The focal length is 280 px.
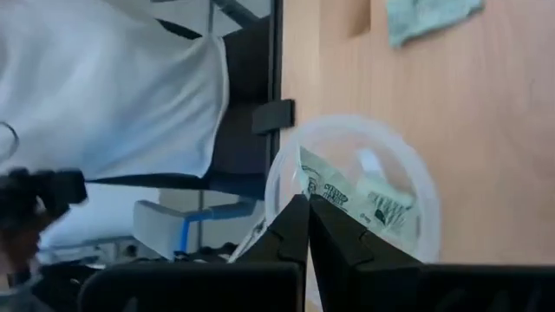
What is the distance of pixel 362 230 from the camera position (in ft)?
0.245

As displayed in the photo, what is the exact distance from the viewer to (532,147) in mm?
136

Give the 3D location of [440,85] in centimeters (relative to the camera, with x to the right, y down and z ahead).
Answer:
(9.8, -4.4, 16.8)

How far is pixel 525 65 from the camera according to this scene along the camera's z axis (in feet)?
0.457

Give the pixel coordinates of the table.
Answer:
[421, 82]

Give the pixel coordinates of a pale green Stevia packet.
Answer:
[347, 198]

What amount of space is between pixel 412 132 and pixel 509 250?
0.081 metres

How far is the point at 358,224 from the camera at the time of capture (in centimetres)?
7.8

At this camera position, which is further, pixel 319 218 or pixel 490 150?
pixel 490 150

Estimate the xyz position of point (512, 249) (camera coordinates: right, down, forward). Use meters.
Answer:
(0.118, 0.046, 0.140)

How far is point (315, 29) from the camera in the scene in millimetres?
245

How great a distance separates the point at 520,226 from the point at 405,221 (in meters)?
0.054

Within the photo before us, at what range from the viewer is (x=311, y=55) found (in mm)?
247

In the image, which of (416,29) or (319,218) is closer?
(319,218)

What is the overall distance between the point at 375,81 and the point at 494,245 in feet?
0.403

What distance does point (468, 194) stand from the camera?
155 millimetres

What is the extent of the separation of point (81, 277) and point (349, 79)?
1.320 feet

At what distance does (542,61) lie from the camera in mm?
135

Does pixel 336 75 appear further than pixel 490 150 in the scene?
Yes
